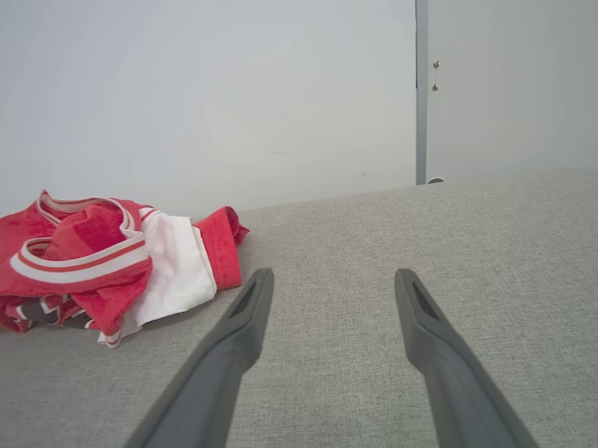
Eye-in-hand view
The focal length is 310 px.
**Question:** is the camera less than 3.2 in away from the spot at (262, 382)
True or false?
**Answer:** false

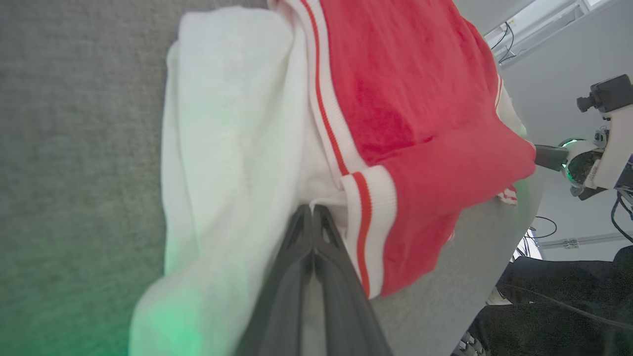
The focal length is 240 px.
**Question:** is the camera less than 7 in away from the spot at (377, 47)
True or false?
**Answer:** true

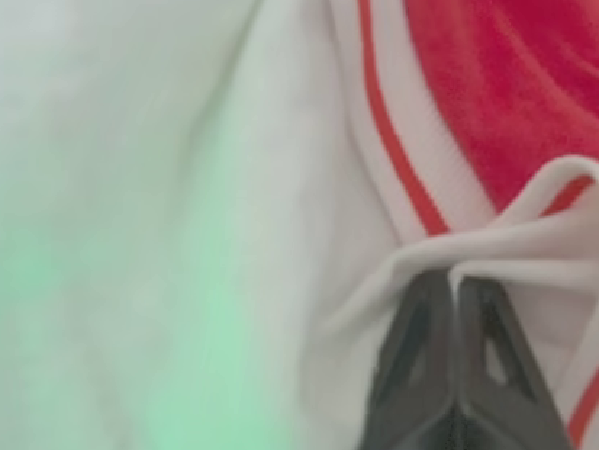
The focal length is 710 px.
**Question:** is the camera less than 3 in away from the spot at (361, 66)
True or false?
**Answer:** false

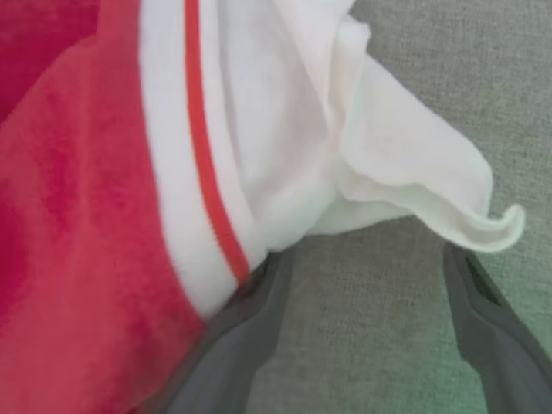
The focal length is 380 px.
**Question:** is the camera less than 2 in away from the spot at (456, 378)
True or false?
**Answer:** false

